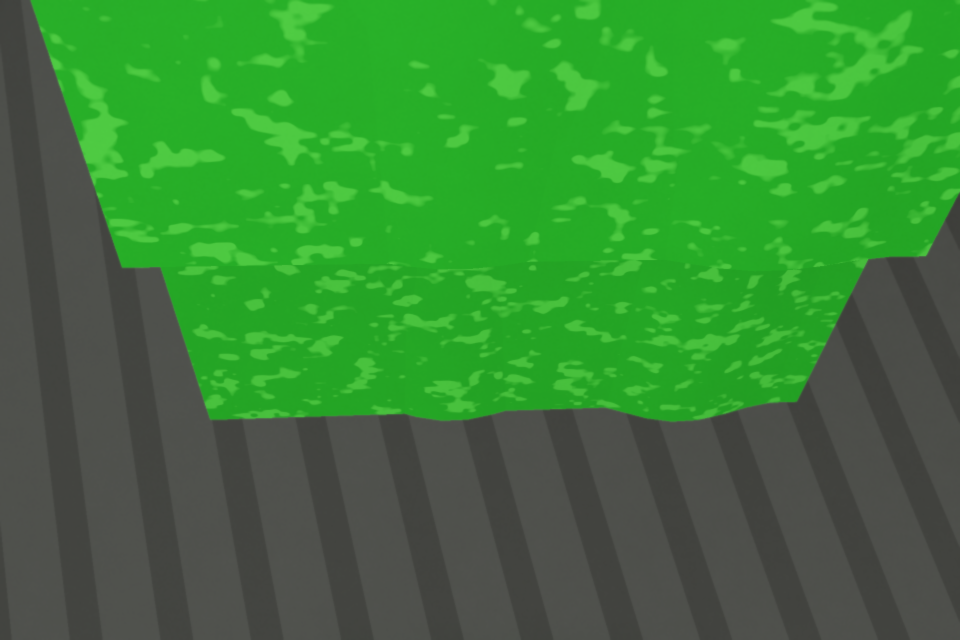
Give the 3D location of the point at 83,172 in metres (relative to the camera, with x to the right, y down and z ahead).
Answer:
(-0.172, -0.064, 0.648)

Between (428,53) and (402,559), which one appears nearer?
(428,53)

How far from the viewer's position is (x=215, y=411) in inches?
16.01

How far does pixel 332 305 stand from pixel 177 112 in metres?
0.104

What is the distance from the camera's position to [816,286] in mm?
358

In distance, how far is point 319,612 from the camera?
554 mm

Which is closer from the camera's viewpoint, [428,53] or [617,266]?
[428,53]

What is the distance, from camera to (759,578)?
1.851 feet

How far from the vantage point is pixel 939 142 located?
0.888 ft

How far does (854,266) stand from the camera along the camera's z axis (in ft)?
1.148

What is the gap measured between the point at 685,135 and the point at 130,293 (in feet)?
1.301

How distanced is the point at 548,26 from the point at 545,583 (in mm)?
353

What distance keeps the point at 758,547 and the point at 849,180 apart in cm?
31.6

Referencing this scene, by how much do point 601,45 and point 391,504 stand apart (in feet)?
1.160

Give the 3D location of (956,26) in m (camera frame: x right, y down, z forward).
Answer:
(0.077, -0.048, 0.242)

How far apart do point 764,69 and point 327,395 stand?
0.186 m

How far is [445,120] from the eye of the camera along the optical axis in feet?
0.853

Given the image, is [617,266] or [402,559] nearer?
[617,266]

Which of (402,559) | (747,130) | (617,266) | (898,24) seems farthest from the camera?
(402,559)

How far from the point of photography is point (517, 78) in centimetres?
25.2

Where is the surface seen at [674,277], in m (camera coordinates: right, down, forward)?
(0.045, -0.010, 0.347)

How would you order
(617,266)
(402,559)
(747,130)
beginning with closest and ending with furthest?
(747,130), (617,266), (402,559)

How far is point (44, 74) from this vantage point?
0.674 meters
